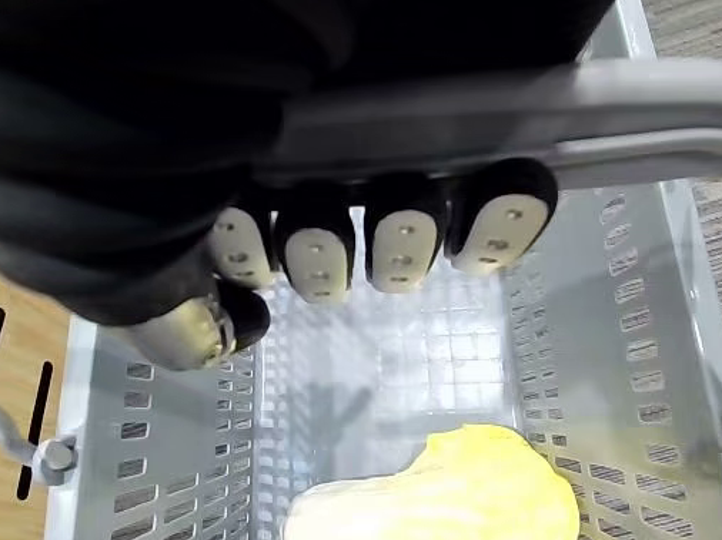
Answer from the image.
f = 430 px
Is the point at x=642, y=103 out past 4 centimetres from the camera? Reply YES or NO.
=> YES
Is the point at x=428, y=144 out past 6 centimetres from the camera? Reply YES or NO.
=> YES
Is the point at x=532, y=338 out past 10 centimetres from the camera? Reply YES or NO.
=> YES
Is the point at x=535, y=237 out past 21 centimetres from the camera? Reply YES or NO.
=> NO
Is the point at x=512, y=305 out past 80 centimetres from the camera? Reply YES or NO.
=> NO
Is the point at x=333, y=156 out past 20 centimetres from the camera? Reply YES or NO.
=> NO
